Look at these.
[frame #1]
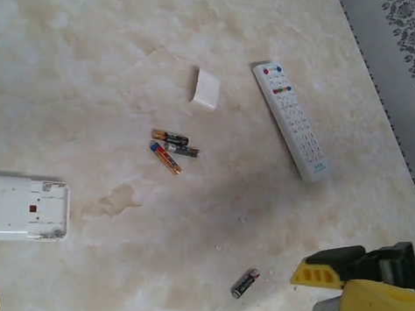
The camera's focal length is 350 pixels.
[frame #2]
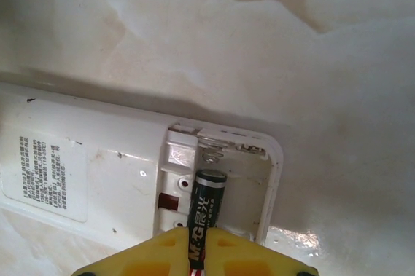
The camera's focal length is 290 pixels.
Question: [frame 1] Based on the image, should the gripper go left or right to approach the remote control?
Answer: right

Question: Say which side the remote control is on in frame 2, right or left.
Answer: left

